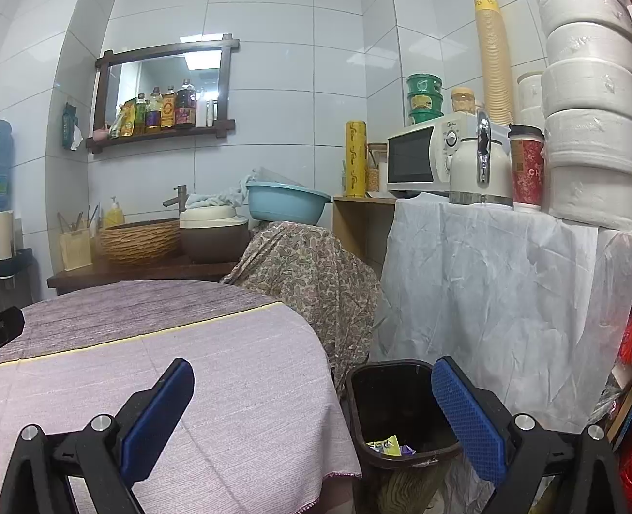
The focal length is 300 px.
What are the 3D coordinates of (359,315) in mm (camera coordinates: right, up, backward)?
(168, -222, -1123)

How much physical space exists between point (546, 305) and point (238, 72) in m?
1.530

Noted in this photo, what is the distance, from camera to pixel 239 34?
120.5cm

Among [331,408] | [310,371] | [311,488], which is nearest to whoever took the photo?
[311,488]

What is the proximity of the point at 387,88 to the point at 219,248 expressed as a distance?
104.5cm

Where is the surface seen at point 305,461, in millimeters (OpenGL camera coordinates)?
(-9, -181, -221)

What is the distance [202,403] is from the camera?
0.942ft

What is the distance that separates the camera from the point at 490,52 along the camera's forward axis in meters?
0.757

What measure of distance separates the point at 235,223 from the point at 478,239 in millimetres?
725

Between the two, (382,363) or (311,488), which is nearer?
(311,488)

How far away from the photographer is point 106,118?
1110mm

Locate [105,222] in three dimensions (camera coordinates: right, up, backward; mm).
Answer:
(-994, 181, -1151)

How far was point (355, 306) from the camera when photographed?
1116 mm

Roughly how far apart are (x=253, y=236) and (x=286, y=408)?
838mm

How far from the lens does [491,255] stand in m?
0.520

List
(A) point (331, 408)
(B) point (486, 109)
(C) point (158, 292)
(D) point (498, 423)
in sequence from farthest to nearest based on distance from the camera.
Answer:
(B) point (486, 109) > (C) point (158, 292) > (A) point (331, 408) > (D) point (498, 423)

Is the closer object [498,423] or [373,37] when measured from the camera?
[498,423]

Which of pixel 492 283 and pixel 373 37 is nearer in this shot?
pixel 492 283

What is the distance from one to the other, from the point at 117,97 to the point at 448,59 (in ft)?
5.330

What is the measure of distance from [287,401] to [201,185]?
4.104ft

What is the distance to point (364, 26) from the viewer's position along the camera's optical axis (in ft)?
4.354

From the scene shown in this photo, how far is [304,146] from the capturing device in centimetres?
141.8

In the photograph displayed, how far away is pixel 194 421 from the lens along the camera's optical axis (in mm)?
255
